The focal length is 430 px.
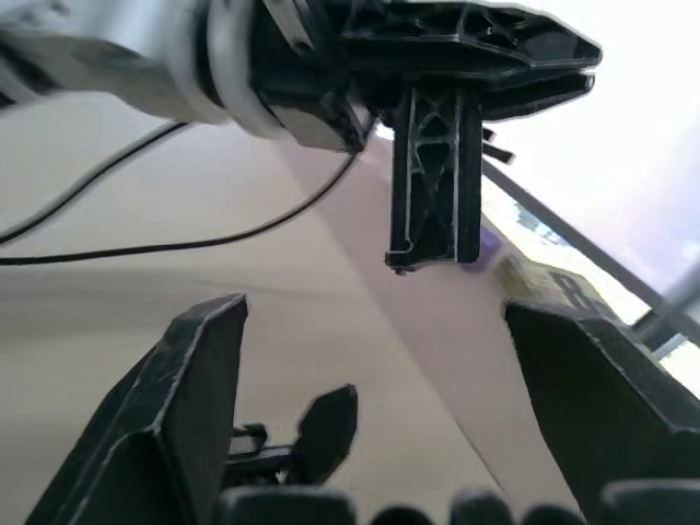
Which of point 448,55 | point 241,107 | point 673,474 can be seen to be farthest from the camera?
point 241,107

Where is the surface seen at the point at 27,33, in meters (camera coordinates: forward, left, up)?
(0.154, 0.119, 0.084)

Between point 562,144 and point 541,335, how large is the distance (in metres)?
0.887

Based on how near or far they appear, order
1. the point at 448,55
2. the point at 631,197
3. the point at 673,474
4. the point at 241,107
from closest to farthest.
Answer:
the point at 673,474, the point at 448,55, the point at 241,107, the point at 631,197

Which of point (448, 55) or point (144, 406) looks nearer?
point (144, 406)

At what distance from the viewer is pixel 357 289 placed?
1.448 ft

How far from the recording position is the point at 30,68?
181 millimetres

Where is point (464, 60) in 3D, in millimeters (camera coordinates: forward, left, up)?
(116, -31, 55)

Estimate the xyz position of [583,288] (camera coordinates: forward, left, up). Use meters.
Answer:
(0.631, -0.344, -0.037)

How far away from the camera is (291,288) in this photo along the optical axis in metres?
0.396

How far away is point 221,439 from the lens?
0.260ft

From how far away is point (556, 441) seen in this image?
8.3 centimetres

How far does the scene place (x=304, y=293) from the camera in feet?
1.310

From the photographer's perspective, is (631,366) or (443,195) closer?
(631,366)

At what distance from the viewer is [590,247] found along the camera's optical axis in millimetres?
831

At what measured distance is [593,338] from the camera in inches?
2.83

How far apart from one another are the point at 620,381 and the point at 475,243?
5.8cm

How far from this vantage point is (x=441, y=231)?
0.119 meters

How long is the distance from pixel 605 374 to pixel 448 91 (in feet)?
0.290

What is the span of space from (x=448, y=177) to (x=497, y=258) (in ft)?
1.825

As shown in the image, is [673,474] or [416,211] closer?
[673,474]

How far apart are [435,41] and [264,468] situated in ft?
0.602
